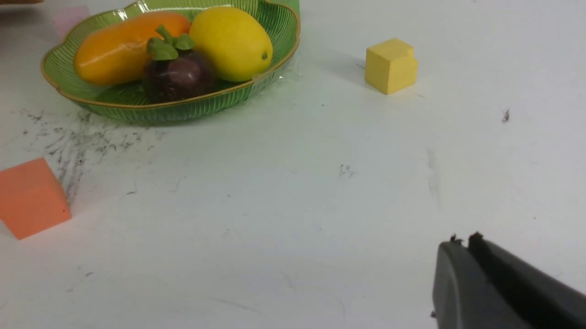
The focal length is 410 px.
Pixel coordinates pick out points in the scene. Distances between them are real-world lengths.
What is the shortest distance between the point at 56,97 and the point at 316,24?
299 mm

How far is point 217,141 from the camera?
353mm

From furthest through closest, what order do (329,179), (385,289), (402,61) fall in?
1. (402,61)
2. (329,179)
3. (385,289)

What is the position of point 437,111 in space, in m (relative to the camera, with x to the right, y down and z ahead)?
(0.118, -0.053, 0.364)

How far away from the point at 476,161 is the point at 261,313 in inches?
7.64

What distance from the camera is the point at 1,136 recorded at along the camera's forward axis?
37.7cm

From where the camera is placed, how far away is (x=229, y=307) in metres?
0.240

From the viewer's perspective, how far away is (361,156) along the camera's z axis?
32.7 centimetres

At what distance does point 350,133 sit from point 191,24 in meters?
0.189

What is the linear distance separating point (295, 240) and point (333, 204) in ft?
0.132

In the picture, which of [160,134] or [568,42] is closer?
[160,134]

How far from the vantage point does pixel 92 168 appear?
33.8cm

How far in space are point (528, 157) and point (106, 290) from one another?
306mm

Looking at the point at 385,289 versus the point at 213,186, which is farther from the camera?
the point at 213,186

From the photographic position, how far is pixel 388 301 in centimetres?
23.6

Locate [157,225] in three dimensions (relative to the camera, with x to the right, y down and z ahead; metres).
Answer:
(-0.100, 0.037, 0.289)

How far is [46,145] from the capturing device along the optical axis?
364 millimetres

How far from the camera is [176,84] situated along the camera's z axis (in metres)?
0.342

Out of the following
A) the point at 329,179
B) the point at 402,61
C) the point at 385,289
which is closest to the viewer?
the point at 385,289

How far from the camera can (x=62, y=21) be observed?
1.609ft

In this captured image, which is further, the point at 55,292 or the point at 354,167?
the point at 354,167

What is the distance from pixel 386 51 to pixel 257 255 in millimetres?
228

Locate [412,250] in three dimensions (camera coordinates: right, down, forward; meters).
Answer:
(0.069, 0.049, 0.259)
